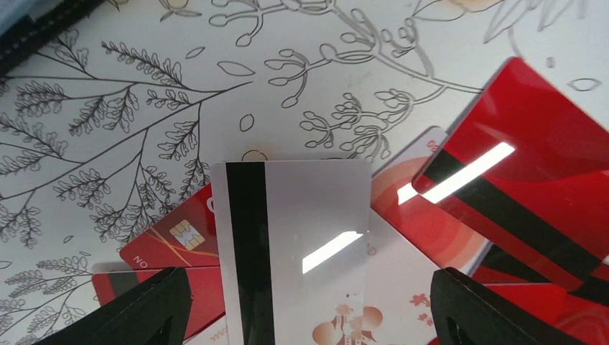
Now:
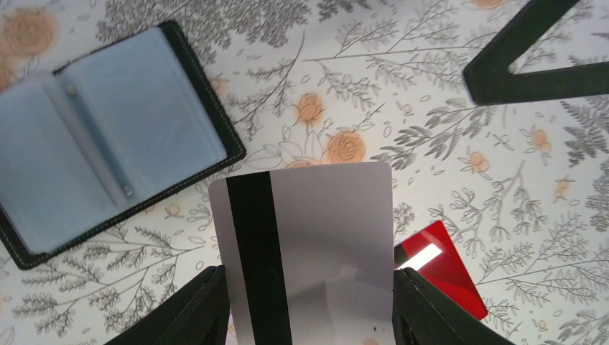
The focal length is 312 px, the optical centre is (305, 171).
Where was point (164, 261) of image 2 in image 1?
[177, 116]
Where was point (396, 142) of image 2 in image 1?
out of view
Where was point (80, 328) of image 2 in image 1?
[57, 235]
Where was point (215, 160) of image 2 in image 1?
out of view
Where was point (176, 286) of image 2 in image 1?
[206, 163]
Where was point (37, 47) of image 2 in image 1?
out of view
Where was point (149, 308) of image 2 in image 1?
[166, 204]
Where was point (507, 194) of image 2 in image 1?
out of view
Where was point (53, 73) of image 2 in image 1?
out of view
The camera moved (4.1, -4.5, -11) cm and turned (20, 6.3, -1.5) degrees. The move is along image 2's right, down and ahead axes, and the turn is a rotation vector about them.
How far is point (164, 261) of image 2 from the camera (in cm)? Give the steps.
Match in image 1: (177, 116)
Lens distortion: small
Corrected for the turn = (177, 116) rotated by (-20, -6.3, 1.5) degrees = (135, 222)
Disparity in y = 222 − 261 = -39 px
Pixels from centre = 222 − 171 = 51 px
Depth = (focal length × move down − pixels from centre × move ahead) ÷ disparity = (312 × (-4.5) − 51 × (-11)) ÷ (-39) = (-1404 − (-561)) ÷ (-39) = -843 ÷ (-39) = 21.6 cm
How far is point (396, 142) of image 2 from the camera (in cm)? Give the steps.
Match in image 1: out of view, so can't triangulate
Estimated depth ≈ 23.0 cm
